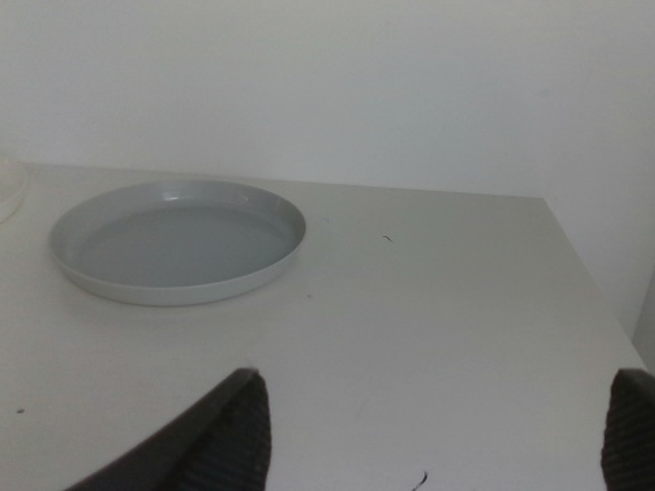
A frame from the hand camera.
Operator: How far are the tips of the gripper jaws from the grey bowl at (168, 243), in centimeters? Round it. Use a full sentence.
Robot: The straight-line distance between the gripper tips and the grey bowl at (168, 243) is 43 centimeters.
